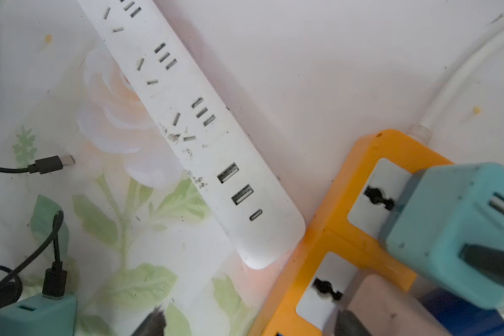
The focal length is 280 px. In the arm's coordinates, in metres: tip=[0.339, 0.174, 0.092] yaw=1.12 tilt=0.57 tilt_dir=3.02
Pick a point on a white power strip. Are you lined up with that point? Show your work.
White power strip: pixel (244, 195)
Spot straight below the gripper: (278, 260)
Gap right in the picture ~ -0.016 m
Gap up in the picture ~ 0.038 m
Picture right, in the arm's axes = (cos(yaw), sin(yaw)) = (cos(1.12), sin(1.12)) = (0.436, 0.900)
Picture up, in the arm's axes = (-sin(yaw), cos(yaw)) = (-0.900, 0.436)
Move = gap right * picture right + gap up * picture up = -0.016 * (0.436, 0.900) + 0.038 * (-0.900, 0.436) = (-0.041, 0.002) m
Target = tip + move = (0.339, 0.174) + (-0.041, 0.002) = (0.298, 0.176) m
Length of the move = sqrt((-0.041)**2 + 0.002**2) = 0.041 m
Lined up (within 0.02 m)? 0.041 >= 0.02, so no
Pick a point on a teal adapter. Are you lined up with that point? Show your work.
Teal adapter: pixel (460, 206)
Spot straight below the gripper: (278, 260)
Gap right in the picture ~ 0.068 m
Gap up in the picture ~ 0.038 m
Picture right, in the arm's axes = (cos(yaw), sin(yaw)) = (cos(1.12), sin(1.12)) = (0.436, 0.900)
Picture up, in the arm's axes = (-sin(yaw), cos(yaw)) = (-0.900, 0.436)
Move = gap right * picture right + gap up * picture up = 0.068 * (0.436, 0.900) + 0.038 * (-0.900, 0.436) = (-0.005, 0.078) m
Target = tip + move = (0.339, 0.174) + (-0.005, 0.078) = (0.334, 0.252) m
Length of the move = sqrt((-0.005)**2 + 0.078**2) = 0.078 m
Lined up (within 0.02 m)? 0.078 >= 0.02, so no
